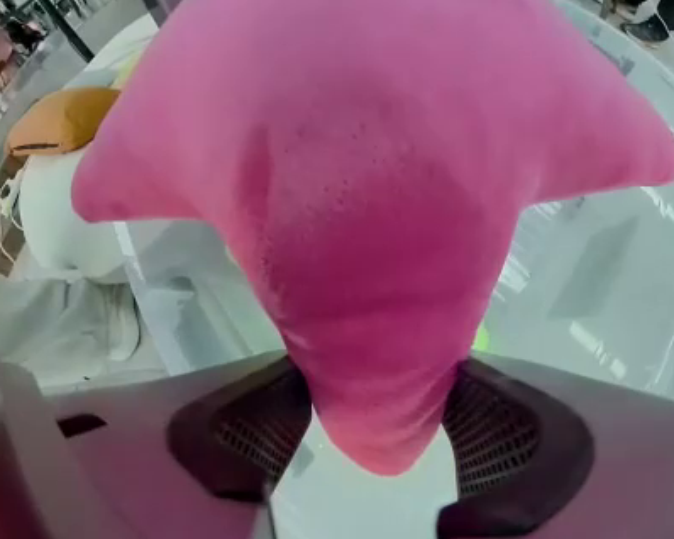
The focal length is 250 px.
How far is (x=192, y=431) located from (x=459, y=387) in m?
0.078

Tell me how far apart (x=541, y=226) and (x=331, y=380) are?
478mm

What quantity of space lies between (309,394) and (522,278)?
0.414m

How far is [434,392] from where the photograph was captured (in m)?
0.087

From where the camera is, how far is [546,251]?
0.361 meters

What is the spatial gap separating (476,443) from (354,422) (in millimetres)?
47

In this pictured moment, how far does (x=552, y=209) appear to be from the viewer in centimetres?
37.2

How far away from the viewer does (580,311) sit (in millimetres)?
203

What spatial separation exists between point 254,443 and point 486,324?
390 mm

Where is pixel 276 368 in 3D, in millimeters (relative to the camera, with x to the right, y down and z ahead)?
(-20, 33, 85)

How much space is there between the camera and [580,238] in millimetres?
346

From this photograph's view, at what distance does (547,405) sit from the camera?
0.045 meters

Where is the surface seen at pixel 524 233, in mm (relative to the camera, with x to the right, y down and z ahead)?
(330, -55, 378)

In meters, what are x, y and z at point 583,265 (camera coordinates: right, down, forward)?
(0.303, 0.008, 0.234)

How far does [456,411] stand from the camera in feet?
0.277

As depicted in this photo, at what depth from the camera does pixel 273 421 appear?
0.270 feet

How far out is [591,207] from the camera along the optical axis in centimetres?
34.8
